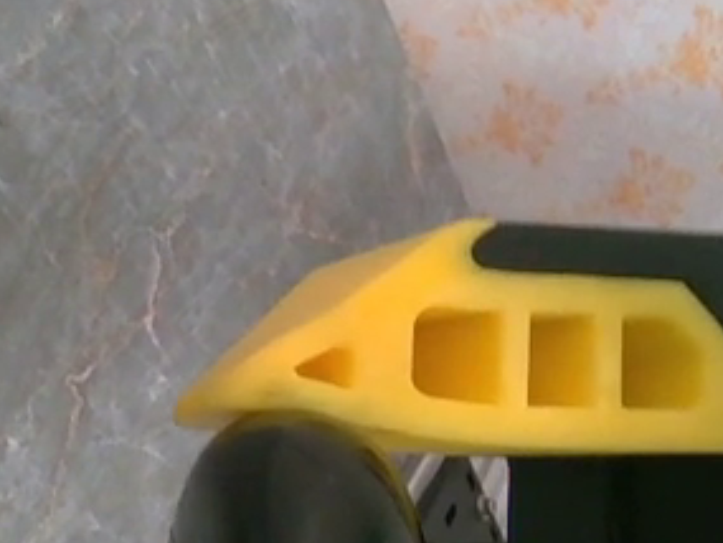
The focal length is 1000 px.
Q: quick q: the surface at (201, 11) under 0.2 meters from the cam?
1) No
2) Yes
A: 1
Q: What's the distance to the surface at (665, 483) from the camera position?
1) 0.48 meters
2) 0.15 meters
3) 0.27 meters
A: 2
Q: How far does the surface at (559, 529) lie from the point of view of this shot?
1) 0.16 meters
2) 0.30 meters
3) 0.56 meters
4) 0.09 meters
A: 1
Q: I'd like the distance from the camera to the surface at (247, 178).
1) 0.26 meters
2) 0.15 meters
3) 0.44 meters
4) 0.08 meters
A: 3
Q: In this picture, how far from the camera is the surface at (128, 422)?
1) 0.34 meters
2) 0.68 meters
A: 1
